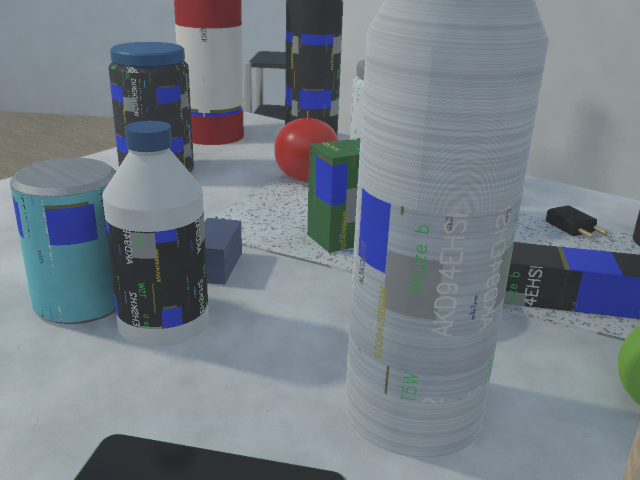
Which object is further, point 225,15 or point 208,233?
point 225,15

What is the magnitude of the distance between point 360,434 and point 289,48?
615mm

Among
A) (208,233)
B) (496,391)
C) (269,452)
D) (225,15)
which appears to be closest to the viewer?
(269,452)

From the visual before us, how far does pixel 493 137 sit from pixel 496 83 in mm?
25

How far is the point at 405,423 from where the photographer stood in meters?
0.378

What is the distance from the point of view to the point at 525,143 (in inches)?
12.71

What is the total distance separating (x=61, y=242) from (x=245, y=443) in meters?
0.198

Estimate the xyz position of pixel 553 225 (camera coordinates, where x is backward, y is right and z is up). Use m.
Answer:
(-0.691, 0.243, 0.015)

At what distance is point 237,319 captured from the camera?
1.691 feet

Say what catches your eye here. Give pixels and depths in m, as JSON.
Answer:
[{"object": "block", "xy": [222, 248], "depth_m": 0.552}, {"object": "can", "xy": [65, 238], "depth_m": 0.468}]

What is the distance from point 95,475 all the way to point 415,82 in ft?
0.863

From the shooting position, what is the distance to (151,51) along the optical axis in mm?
723

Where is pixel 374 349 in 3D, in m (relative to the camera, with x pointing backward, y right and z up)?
(-0.370, 0.030, -0.061)

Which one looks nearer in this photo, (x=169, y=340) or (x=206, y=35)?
(x=169, y=340)

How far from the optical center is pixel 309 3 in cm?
84.6

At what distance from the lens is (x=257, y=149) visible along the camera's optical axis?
904mm

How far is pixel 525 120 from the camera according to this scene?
314 millimetres

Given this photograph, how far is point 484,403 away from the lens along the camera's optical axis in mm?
398
